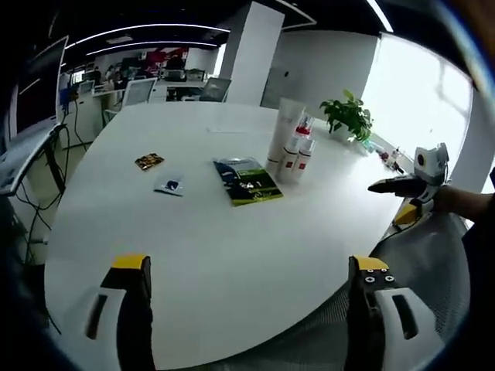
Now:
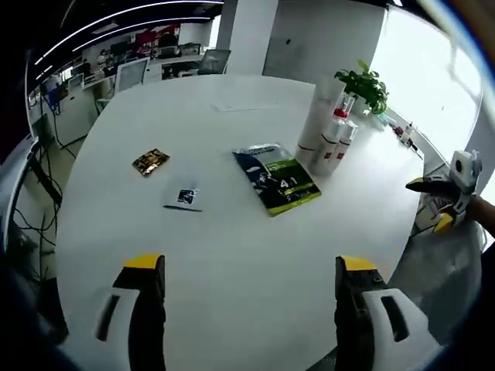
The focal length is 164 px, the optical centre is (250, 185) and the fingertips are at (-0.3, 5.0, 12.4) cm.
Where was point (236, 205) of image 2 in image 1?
[209, 197]
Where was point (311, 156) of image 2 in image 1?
[277, 167]
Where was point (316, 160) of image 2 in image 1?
[280, 169]
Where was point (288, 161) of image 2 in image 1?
[258, 170]
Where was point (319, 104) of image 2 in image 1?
[282, 123]
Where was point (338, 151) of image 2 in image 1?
[299, 161]
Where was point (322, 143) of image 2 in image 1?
[284, 154]
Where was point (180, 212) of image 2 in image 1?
[165, 196]
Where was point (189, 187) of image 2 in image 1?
[175, 179]
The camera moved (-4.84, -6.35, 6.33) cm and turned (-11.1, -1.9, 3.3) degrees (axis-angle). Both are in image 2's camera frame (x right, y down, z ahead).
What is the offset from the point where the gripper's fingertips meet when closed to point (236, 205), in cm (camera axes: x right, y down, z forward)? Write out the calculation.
In image 1: (209, 197)
Lens distortion: small
Without the rotation = (209, 197) rotated by (11.1, 1.9, -3.3) degrees = (214, 167)
Shift in y = 167 - 205 = -38 px
Pixels from centre = 167 - 185 = -18 px
Depth = (focal length · move down - pixels from centre · move ahead) / shift = (164 · (-6.35) - (-18) · 6.33) / (-38) = (-1041.4 - (-113.94)) / (-38) = -927.46 / (-38) = 24.4 cm
Right of the camera ≈ -2.2 cm
Down from the camera ≈ 3.1 cm
Offset = (right, down, depth) - fingertips = (-2.2, 3.1, 24.4) - (-0.3, 5.0, 12.4) = (-1.9, -1.9, 12.0) cm
Between the fingers? no
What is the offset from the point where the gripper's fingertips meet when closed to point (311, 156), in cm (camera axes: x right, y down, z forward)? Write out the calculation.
In image 1: (277, 167)
Lens distortion: too large to triangulate
Estimated depth ≈ 30.5 cm
Right of the camera ≈ 12.0 cm
Down from the camera ≈ -5.7 cm
Offset = (right, down, depth) - fingertips = (12.0, -5.7, 30.5) - (-0.3, 5.0, 12.4) = (12.3, -10.7, 18.1) cm
Between the fingers? no
